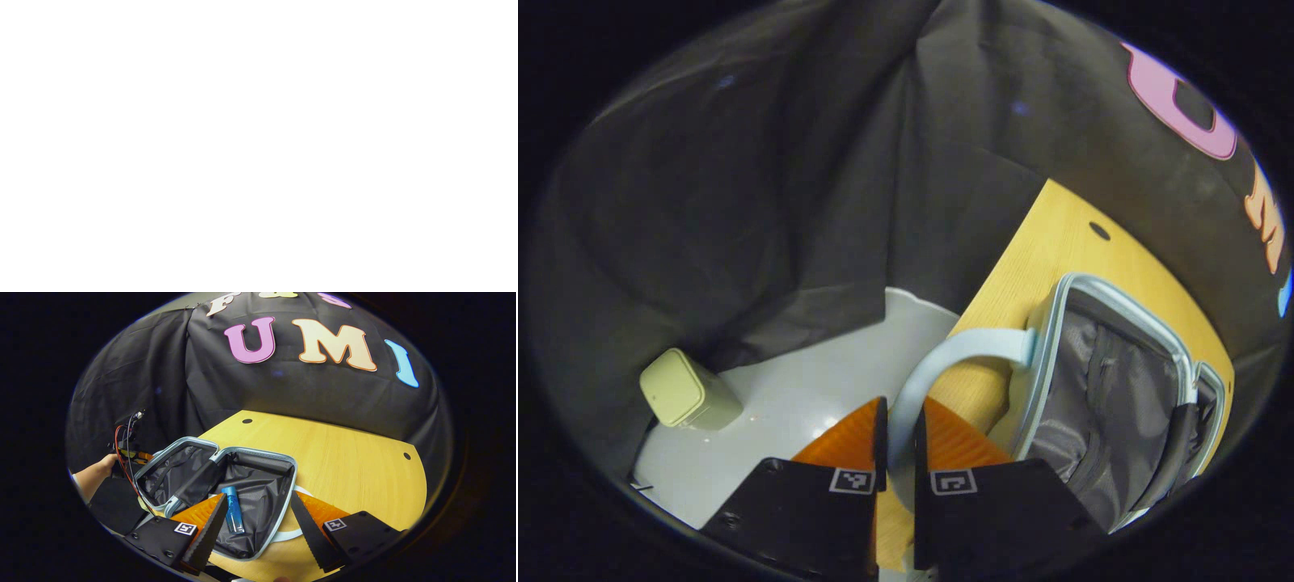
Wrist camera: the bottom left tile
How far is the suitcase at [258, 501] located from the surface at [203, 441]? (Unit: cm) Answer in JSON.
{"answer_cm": 31.6}
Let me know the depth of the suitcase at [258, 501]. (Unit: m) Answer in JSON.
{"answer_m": 0.294}
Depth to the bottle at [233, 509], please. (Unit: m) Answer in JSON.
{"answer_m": 0.261}
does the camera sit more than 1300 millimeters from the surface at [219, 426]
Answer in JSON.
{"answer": false}
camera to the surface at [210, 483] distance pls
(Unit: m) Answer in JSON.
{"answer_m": 0.312}
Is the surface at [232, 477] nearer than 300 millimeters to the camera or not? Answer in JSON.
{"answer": false}
